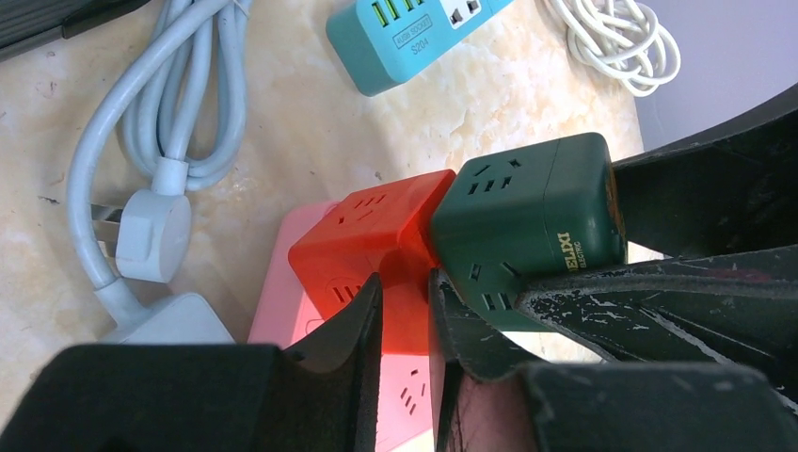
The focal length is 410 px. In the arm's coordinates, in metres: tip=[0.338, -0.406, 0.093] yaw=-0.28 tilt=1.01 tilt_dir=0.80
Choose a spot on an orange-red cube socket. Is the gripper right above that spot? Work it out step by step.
Orange-red cube socket: pixel (370, 237)
Going straight down, the gripper lands at: (405, 278)
Error right in the image ≈ -0.011 m
Error up in the image ≈ 0.016 m
Image right, in the arm's axes = (cos(yaw), sin(yaw)) = (cos(-0.28), sin(-0.28)) = (0.961, -0.276)
Image up, in the arm's axes = (-sin(yaw), cos(yaw)) = (0.276, 0.961)
Move = error right × image right + error up × image up = -0.011 × (0.961, -0.276) + 0.016 × (0.276, 0.961) = (-0.006, 0.018) m
Goal = tip + move = (0.338, -0.406) + (-0.006, 0.018) = (0.332, -0.388) m
Length of the move = √((-0.006)² + 0.018²) = 0.019 m
Lined up (within 0.02 m)? 0.019 < 0.02, so yes
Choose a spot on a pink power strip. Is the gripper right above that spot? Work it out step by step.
Pink power strip: pixel (286, 314)
Going straight down, the gripper lands at: (405, 278)
Error right in the image ≈ -0.023 m
Error up in the image ≈ -0.021 m
Image right, in the arm's axes = (cos(yaw), sin(yaw)) = (cos(-0.28), sin(-0.28)) = (0.961, -0.276)
Image up, in the arm's axes = (-sin(yaw), cos(yaw)) = (0.276, 0.961)
Move = error right × image right + error up × image up = -0.023 × (0.961, -0.276) + (-0.021) × (0.276, 0.961) = (-0.028, -0.014) m
Goal = tip + move = (0.338, -0.406) + (-0.028, -0.014) = (0.310, -0.420) m
Length of the move = √((-0.028)² + (-0.014)²) = 0.031 m
Lined up (within 0.02 m)? 0.031 ≥ 0.02, so no
